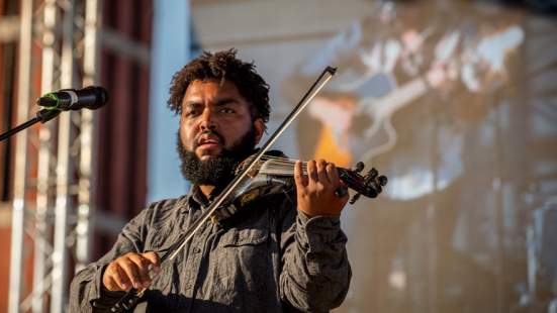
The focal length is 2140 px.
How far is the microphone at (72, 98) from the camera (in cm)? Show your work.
Opposite edges: (36, 100), (108, 97)
Actual size parallel to the image plane: about 27.2 cm
Size in the image = sqrt((108 - 36)^2 + (100 - 97)^2) = 72 px
Distance = focal length * actual size / size in the image = 2140 * 27.2 / 72 = 808.4 cm
